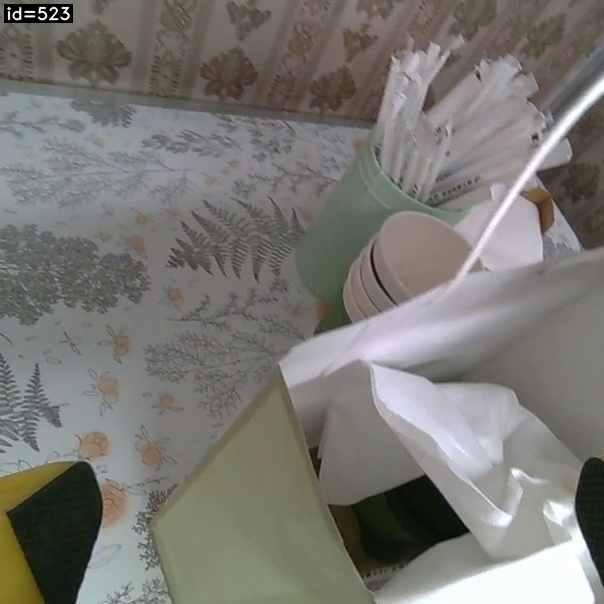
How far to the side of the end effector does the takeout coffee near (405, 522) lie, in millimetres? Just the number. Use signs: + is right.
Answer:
+43
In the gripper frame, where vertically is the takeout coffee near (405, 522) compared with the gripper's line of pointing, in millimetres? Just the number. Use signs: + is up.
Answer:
-165
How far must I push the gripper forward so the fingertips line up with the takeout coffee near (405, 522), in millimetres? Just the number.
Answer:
128
